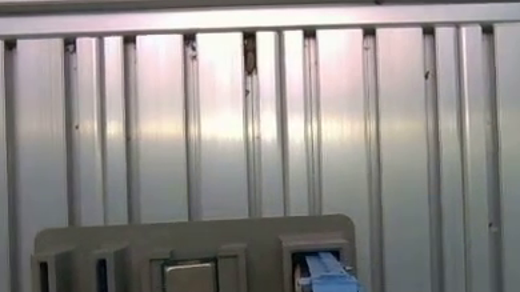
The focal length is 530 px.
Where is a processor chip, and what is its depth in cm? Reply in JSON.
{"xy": [191, 288], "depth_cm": 33.1}
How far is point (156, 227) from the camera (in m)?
0.342
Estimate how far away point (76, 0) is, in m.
0.348
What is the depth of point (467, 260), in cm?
35.5
